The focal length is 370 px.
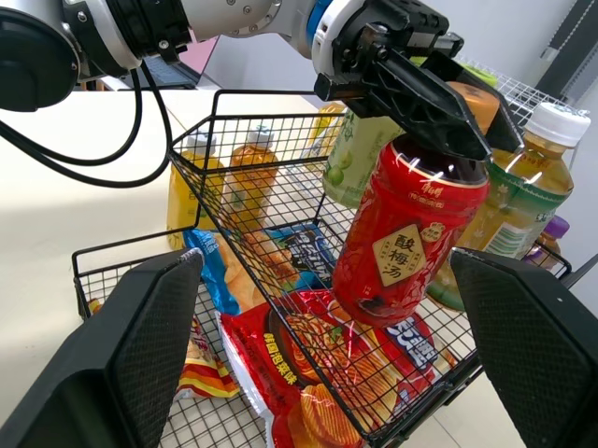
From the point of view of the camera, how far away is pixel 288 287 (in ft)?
1.283

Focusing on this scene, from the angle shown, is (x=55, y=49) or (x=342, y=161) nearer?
(x=55, y=49)

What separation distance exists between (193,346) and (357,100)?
255mm

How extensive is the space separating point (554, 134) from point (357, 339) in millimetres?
237

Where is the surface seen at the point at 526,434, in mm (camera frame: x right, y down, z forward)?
(44, 41, 71)

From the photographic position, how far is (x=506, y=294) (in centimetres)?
7.8

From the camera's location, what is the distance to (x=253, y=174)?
16.94 inches

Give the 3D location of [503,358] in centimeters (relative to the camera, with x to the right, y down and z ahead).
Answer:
(4.4, 2.9, 7.9)

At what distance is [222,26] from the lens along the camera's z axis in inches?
9.14

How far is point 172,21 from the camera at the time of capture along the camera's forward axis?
22.5cm

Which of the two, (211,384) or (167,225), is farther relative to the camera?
(167,225)

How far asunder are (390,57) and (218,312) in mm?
253

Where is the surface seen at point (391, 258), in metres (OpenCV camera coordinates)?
(0.050, 0.017, 0.202)

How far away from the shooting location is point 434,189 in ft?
0.557

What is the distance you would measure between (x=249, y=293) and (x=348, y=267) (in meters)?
0.168

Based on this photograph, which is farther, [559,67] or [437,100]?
[559,67]

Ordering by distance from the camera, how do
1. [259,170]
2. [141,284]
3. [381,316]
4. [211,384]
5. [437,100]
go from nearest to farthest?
[141,284]
[437,100]
[381,316]
[211,384]
[259,170]

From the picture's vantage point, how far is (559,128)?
0.206 metres

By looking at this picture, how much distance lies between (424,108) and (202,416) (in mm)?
311

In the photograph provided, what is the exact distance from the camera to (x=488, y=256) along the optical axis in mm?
91

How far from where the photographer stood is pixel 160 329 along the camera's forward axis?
0.233ft

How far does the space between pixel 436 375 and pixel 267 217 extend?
0.957ft

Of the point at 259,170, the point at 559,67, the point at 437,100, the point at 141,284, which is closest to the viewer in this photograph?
the point at 141,284
